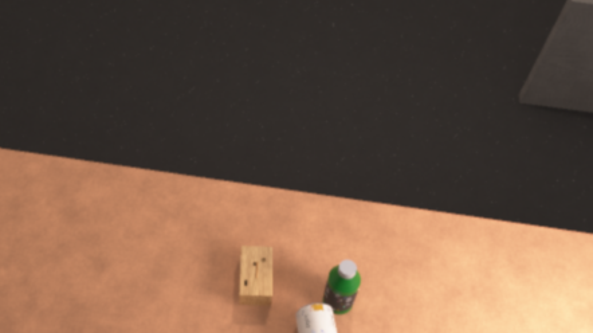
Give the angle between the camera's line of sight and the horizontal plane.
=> roughly 50°
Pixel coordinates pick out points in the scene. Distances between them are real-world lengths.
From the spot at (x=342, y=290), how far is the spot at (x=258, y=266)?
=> roughly 15.6 centimeters
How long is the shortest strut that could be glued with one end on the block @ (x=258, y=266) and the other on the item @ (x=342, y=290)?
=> roughly 9.7 centimeters
